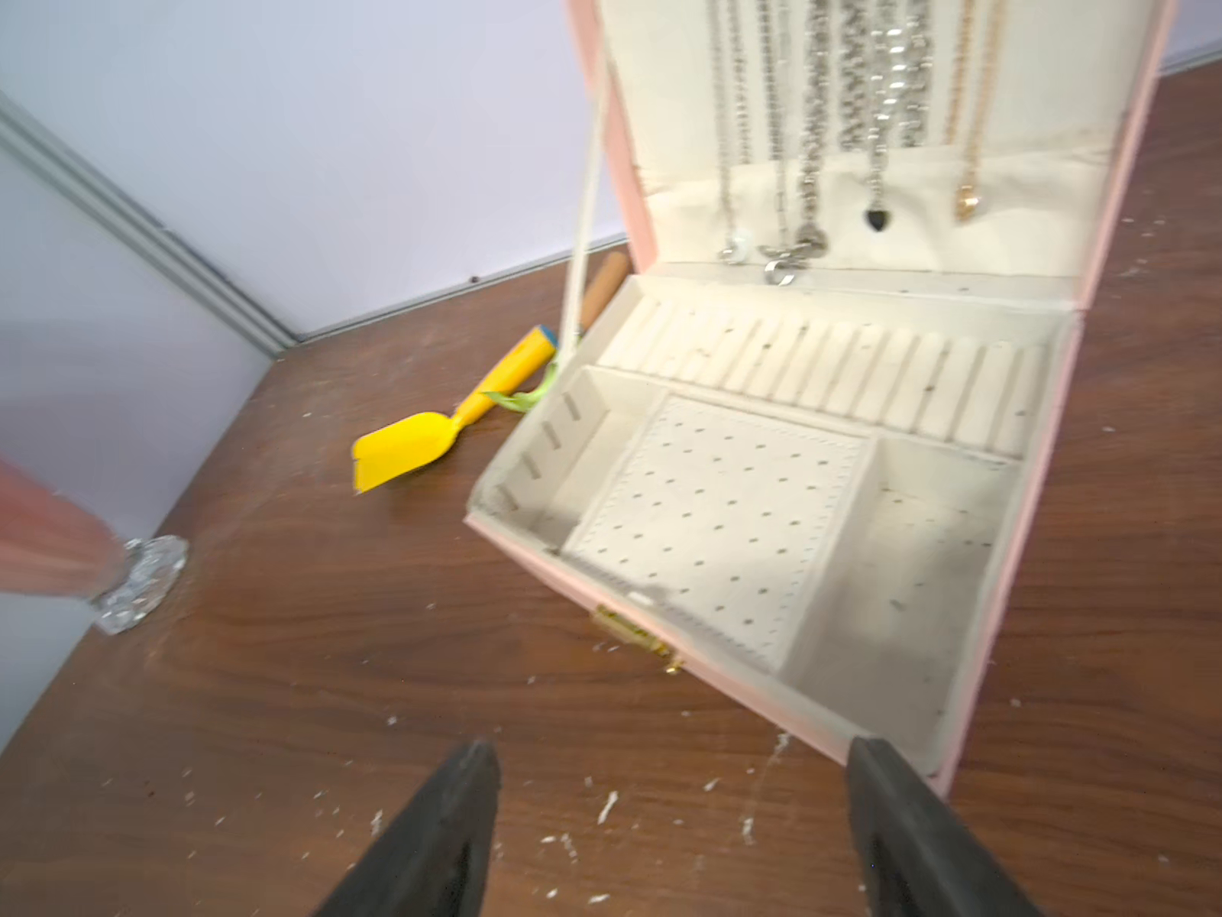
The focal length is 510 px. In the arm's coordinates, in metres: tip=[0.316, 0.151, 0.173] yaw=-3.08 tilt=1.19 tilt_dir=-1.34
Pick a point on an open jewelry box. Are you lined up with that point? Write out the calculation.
Open jewelry box: pixel (922, 571)
Spot straight below the gripper: (796, 848)
Gap right in the picture ≈ 0.075 m
Gap up in the picture ≈ 0.090 m
Picture right, in the arm's axes = (cos(yaw), sin(yaw)) = (cos(-3.08), sin(-3.08)) = (-0.998, -0.062)
Picture up, in the arm's axes = (-sin(yaw), cos(yaw)) = (0.062, -0.998)
Move = gap right × picture right + gap up × picture up = 0.075 × (-0.998, -0.062) + 0.090 × (0.062, -0.998) = (-0.069, -0.094) m
Goal = tip + move = (0.316, 0.151) + (-0.069, -0.094) = (0.247, 0.057) m
Length of the move = √((-0.069)² + (-0.094)²) = 0.117 m
Lined up (within 0.02 m)? 0.117 ≥ 0.02, so no
